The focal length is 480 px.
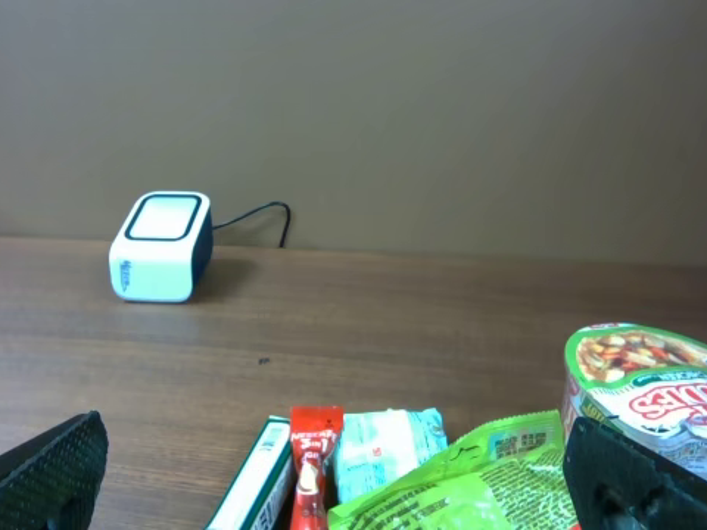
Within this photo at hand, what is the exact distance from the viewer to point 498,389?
0.394 metres

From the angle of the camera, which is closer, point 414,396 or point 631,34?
point 414,396

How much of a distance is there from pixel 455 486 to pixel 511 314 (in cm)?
29.7

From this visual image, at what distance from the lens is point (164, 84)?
563 millimetres

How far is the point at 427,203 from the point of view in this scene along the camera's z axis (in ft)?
1.997

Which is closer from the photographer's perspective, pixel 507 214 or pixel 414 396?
pixel 414 396

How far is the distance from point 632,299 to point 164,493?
499mm

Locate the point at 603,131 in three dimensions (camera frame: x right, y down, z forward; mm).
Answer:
(287, -153, 557)

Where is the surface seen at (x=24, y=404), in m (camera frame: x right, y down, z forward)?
(-0.258, 0.109, 0.361)

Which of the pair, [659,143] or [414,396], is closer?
[414,396]

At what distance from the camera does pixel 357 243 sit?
639 millimetres

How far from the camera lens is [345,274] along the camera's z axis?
0.573m

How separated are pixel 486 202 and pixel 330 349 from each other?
0.968 ft

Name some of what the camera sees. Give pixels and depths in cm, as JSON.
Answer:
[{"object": "scanner", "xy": [161, 246], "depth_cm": 48.9}, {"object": "green bag", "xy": [488, 479], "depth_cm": 23.8}]

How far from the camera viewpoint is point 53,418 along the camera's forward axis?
0.348 metres

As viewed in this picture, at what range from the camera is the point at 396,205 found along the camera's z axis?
24.07 inches

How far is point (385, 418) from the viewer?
306 mm

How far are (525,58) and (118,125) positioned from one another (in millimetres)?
491
